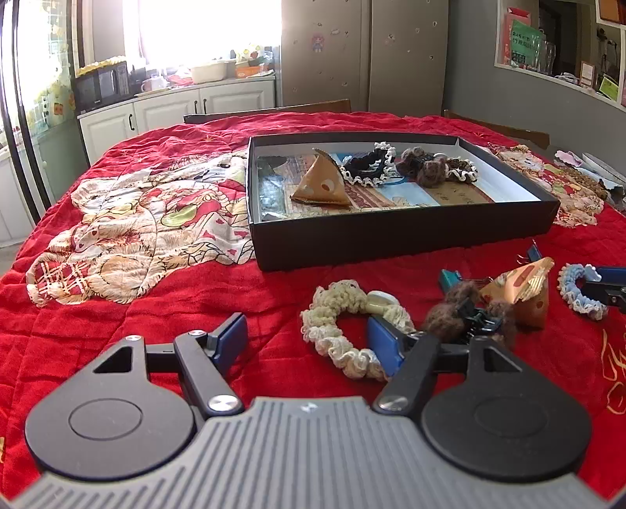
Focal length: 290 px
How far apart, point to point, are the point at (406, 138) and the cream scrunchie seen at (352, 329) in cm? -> ~32.8 centimeters
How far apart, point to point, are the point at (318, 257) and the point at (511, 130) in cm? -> ~99.7 centimeters
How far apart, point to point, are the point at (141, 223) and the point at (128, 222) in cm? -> ~1.7 centimeters
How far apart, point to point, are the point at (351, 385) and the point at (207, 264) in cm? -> ~13.3 centimeters
